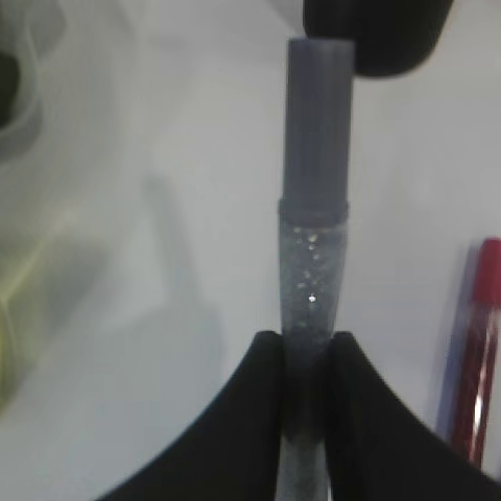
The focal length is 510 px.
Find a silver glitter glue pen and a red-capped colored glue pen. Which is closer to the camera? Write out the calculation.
Silver glitter glue pen: at (320, 65), depth: about 9.1 cm
Red-capped colored glue pen: at (474, 394), depth: about 21.1 cm
Compare the depths: 9.1 < 21.1
Answer: silver glitter glue pen
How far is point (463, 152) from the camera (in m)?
0.261
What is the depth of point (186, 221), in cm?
24.0
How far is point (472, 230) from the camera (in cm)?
24.6
